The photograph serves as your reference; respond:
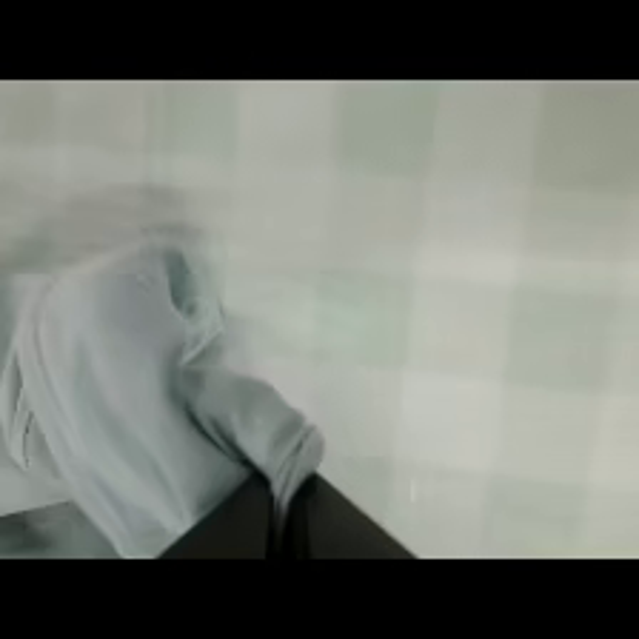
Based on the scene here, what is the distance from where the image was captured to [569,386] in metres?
0.26

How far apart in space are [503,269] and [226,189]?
11.6cm

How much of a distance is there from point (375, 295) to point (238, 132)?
3.38 inches

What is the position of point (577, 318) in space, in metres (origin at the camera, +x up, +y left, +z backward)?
(0.015, -0.118, -0.257)

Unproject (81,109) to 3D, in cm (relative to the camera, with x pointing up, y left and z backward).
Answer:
(10.2, 8.1, -27.0)

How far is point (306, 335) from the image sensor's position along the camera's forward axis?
27.4cm

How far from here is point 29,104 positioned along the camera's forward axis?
0.27 metres

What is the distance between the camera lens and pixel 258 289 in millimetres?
274

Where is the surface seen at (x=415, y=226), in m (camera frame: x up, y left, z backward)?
(0.052, -0.055, -0.260)

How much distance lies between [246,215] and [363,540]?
0.541 feet

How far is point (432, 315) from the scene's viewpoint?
0.27 meters

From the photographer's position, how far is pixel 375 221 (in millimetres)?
262

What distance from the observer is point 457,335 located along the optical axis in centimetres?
26.5

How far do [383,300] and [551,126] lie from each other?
3.54 inches

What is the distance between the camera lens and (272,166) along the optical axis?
265 mm

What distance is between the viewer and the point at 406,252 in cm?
26.2

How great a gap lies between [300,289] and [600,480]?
0.14 metres

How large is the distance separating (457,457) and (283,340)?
0.09 metres
